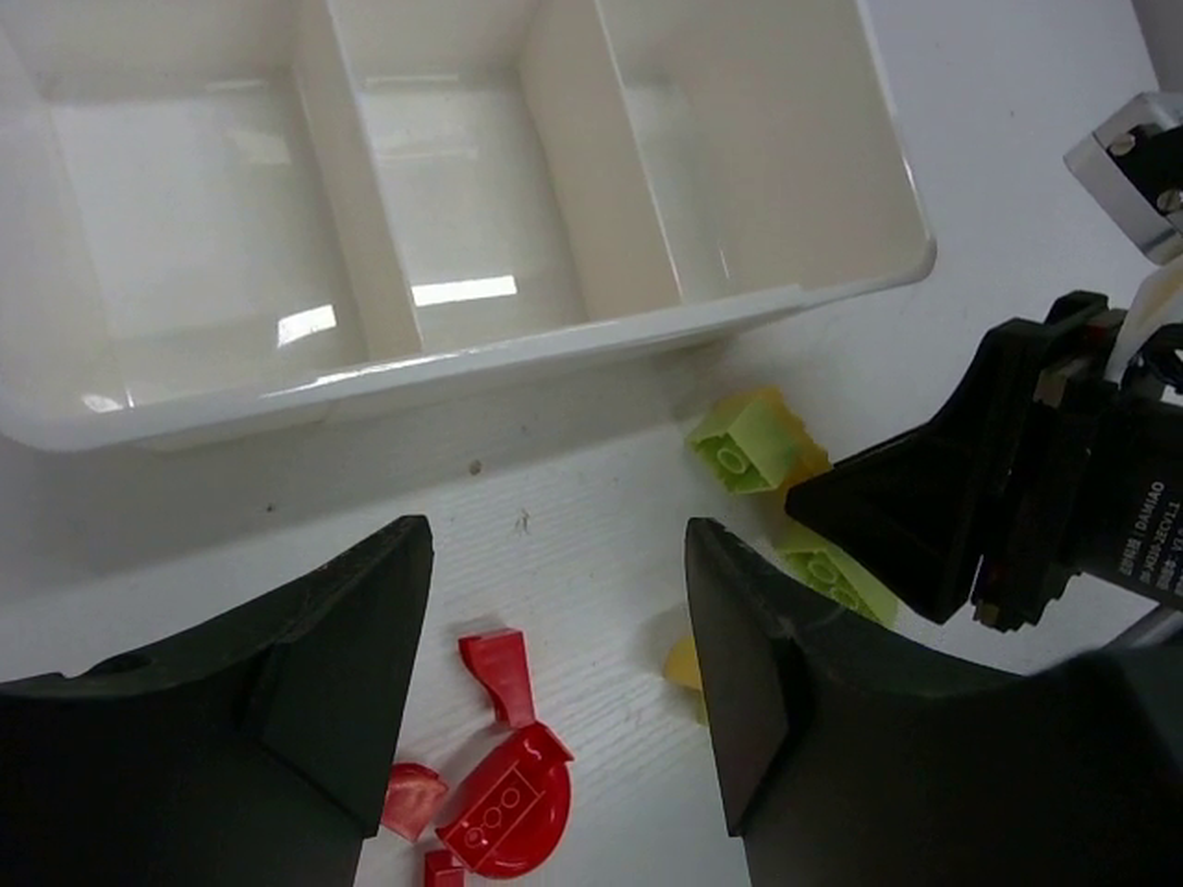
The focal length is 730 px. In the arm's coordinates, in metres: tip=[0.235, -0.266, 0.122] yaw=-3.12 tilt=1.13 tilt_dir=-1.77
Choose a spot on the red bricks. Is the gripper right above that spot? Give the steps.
Red bricks: pixel (509, 795)
Going straight down, the gripper lands at: (442, 558)
Gap right in the picture ≈ 0.022 m
Gap up in the picture ≈ -0.079 m
Picture right, in the arm's axes = (cos(yaw), sin(yaw)) = (cos(-3.12), sin(-3.12)) = (-1.000, -0.022)
Picture up, in the arm's axes = (-sin(yaw), cos(yaw)) = (0.022, -1.000)
Move = gap right · picture right + gap up · picture up = 0.022 · (-1.000, -0.022) + (-0.079) · (0.022, -1.000) = (-0.024, 0.079) m
New position = tip + move = (0.235, -0.266) + (-0.024, 0.079) = (0.211, -0.187) m
Distance to move = √((-0.024)² + 0.079²) = 0.083 m
Lined up (within 0.02 m)? 0.083 ≥ 0.02, so no
